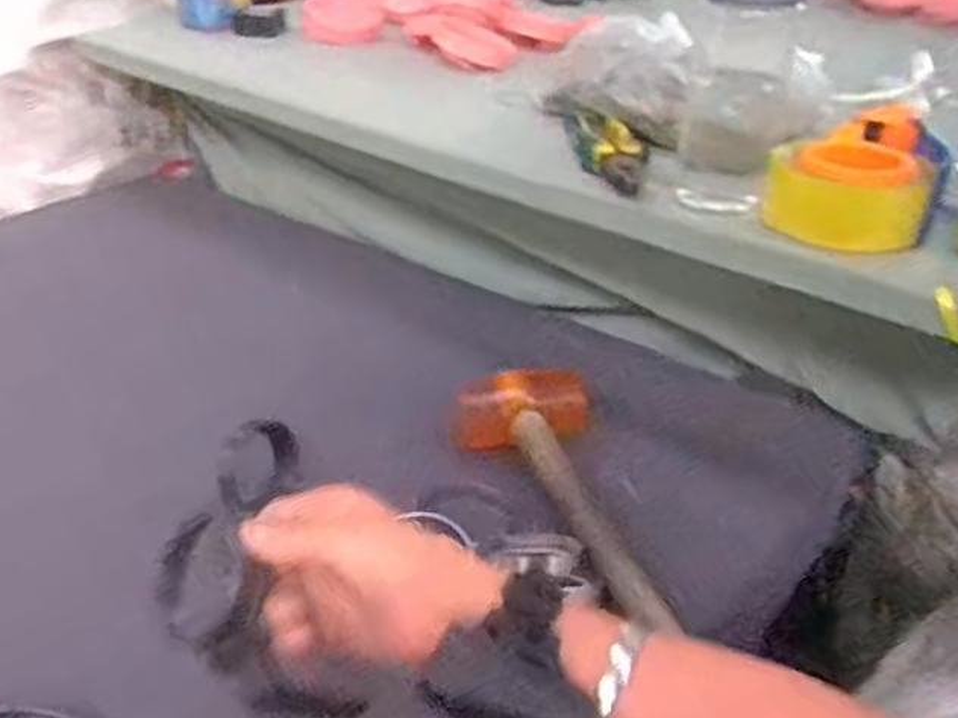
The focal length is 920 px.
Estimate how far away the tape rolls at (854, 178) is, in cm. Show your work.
Endpoints: (763, 178), (946, 178)
Physical span ≈ 13.3 cm
Apparent span = 946 − 763 = 183 px
Depth = focal length × physical span / apparent span = 920 × 13.3 / 183 = 66.9 cm
